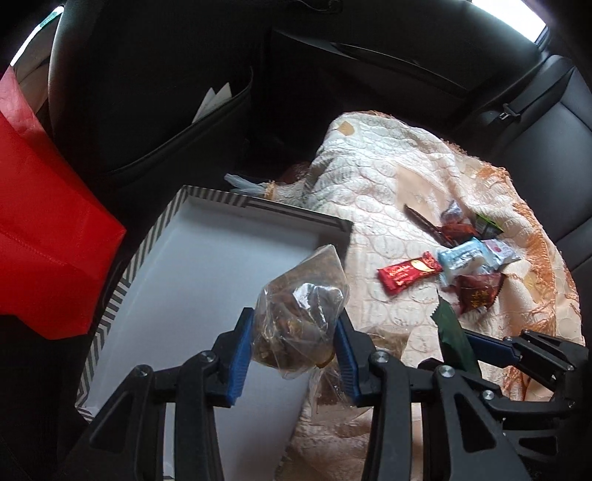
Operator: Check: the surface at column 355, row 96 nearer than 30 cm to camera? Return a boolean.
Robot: False
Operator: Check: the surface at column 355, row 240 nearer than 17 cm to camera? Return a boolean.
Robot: False
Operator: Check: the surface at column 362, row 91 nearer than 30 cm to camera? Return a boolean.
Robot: False
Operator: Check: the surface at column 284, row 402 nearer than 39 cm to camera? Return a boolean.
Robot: True
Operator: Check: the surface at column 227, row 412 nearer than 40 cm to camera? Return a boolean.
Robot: True
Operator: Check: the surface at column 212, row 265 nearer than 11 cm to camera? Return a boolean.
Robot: False
